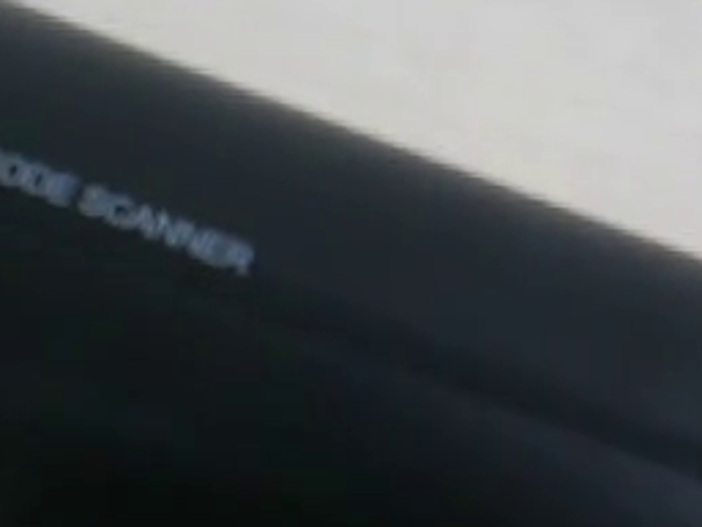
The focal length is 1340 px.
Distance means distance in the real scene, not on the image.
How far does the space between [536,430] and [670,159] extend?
0.290 feet

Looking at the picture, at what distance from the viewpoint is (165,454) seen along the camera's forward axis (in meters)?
0.09

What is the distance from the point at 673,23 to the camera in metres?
0.17

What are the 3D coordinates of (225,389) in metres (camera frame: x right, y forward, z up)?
(-0.008, 0.088, -0.008)

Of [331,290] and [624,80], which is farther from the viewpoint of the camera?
[624,80]

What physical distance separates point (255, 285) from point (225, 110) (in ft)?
0.05

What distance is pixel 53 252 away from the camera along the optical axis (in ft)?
0.29

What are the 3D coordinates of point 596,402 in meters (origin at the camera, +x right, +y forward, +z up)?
(0.016, 0.088, -0.009)

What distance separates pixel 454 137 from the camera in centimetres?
16.9

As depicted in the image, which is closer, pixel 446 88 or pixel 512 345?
pixel 512 345

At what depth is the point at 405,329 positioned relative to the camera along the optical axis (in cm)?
8.9

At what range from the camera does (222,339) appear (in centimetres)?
8.9

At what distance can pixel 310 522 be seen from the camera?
0.290 ft

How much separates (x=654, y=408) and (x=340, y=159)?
28mm

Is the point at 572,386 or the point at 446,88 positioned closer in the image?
the point at 572,386

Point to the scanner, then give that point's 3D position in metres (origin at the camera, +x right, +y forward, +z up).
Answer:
(203,386), at (-0.010, 0.088, -0.008)

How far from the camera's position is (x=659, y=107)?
171 mm

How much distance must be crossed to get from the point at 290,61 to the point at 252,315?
8.9 cm
